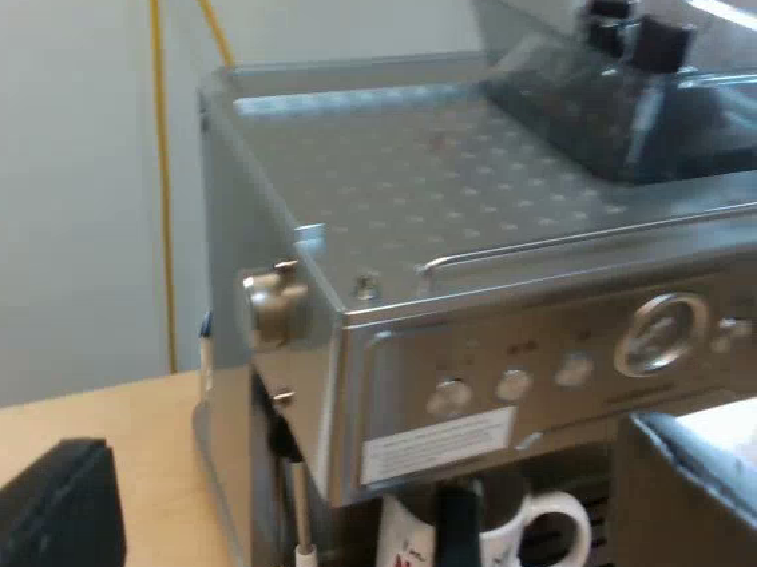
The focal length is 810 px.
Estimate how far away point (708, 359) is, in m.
0.381
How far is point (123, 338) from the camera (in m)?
1.095
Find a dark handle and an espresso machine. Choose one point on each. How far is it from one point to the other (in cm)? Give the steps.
Dark handle: at (455, 552), depth ~ 35.7 cm
Espresso machine: at (436, 232), depth ~ 34.0 cm
Gap across the image ~ 14.0 cm
Depth gap = 35.7 - 34.0 = 1.7 cm
Total distance = sqrt(gap across the image**2 + depth gap**2) = sqrt(14.0**2 + 1.7**2) = 14.1 cm
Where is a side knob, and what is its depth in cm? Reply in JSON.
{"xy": [273, 305], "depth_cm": 35.4}
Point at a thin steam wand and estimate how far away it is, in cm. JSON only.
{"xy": [300, 499], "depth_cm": 46.1}
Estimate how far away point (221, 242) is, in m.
0.458
